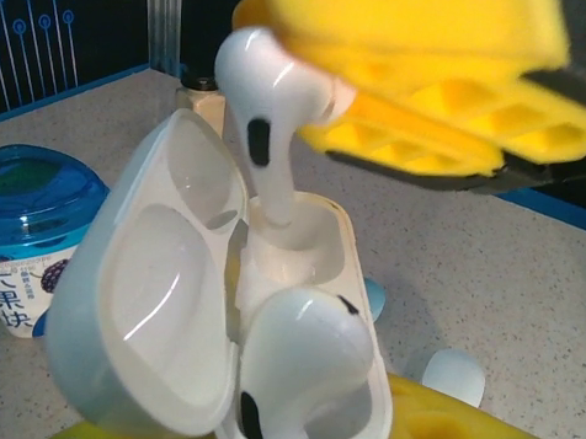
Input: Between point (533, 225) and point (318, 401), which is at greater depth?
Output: Point (533, 225).
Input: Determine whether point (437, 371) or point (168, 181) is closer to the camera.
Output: Point (168, 181).
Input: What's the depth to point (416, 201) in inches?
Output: Approximately 22.0 inches.
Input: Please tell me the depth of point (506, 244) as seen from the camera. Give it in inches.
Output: Approximately 20.4 inches.
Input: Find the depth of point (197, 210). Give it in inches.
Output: Approximately 2.9 inches.
